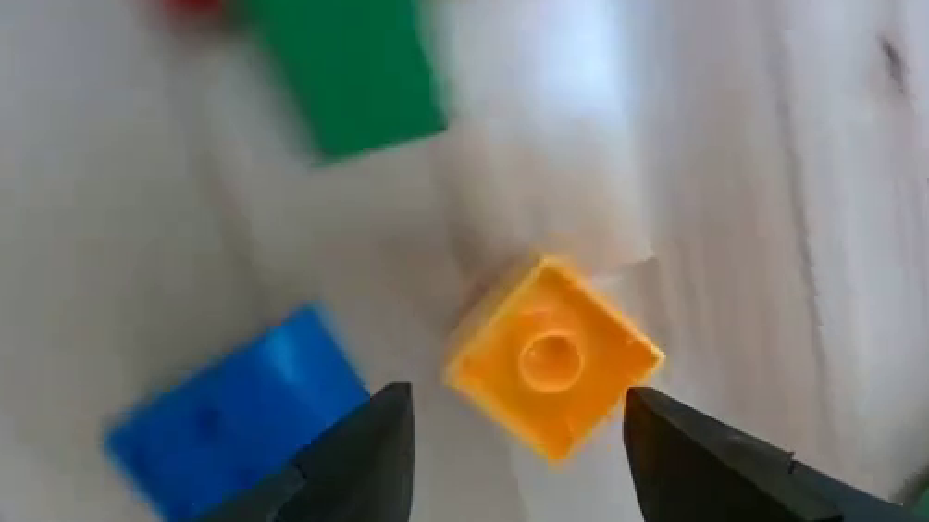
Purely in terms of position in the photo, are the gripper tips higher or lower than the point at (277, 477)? Higher.
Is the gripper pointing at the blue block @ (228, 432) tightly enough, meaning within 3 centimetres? No.
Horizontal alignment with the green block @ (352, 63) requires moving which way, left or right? Left.
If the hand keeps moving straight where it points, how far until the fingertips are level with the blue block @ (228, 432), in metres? 0.009 metres.
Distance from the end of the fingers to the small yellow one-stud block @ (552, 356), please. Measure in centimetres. 1.5 centimetres.
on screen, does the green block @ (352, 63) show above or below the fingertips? Above.
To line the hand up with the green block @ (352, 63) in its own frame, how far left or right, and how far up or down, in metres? Left: 0.033 metres and up: 0.059 metres.
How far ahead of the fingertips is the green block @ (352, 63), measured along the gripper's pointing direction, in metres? 0.025 metres.
